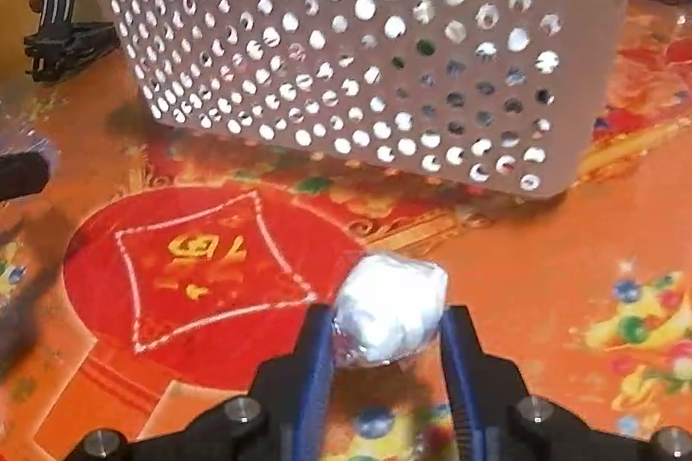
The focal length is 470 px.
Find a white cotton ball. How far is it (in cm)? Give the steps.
Position in the image: (389, 311)
Edge pixels: (333, 309), (445, 309)
Size in the image = 445 - 333 = 112 px
Real size ≈ 2.9 cm
Distance from the camera = focal length × real size / size in the image = 470 × 2.9 / 112 = 12.2 cm
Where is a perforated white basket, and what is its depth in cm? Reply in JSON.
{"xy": [360, 54], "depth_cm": 18.3}
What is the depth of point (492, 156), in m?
0.200
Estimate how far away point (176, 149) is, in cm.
27.7
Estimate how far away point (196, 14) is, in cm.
19.8
